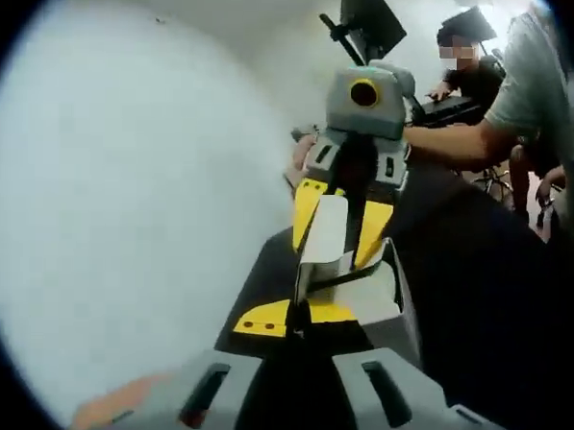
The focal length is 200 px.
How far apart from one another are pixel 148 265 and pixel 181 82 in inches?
33.20

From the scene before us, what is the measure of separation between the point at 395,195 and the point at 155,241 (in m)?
0.49

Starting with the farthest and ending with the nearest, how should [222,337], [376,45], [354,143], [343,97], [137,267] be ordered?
[376,45], [222,337], [137,267], [354,143], [343,97]

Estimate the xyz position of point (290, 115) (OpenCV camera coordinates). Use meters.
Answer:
(0.037, -1.114, 2.086)

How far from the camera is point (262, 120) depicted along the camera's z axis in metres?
1.43

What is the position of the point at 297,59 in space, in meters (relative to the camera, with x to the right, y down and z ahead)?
(0.101, -1.688, 1.721)

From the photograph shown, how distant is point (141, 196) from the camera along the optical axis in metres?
0.42

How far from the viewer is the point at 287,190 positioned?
1264 millimetres

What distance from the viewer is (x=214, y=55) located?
119.5 cm

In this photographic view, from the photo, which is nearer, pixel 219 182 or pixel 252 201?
pixel 219 182

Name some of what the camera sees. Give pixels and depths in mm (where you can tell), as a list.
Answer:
- white wall (125, 192): 376 mm
- monitor (371, 12)
- dark table (472, 268)

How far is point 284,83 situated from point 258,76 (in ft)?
1.04

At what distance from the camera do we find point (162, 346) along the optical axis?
0.30 m

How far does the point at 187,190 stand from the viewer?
569mm

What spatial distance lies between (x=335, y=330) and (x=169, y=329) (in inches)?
17.05

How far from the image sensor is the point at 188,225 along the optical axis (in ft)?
1.73

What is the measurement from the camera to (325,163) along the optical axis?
0.533ft

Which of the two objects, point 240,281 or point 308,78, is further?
point 308,78
